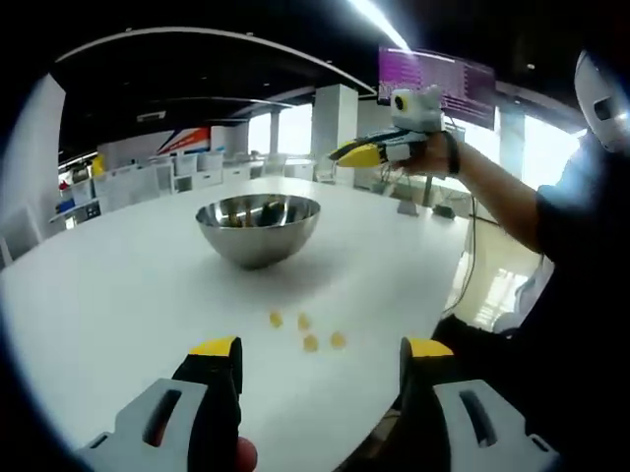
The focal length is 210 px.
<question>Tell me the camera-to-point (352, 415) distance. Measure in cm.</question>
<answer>11.9</answer>
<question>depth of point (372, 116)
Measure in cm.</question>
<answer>435.0</answer>
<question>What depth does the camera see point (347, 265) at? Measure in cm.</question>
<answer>34.2</answer>
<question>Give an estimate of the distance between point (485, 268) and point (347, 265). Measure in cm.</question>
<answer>230.3</answer>
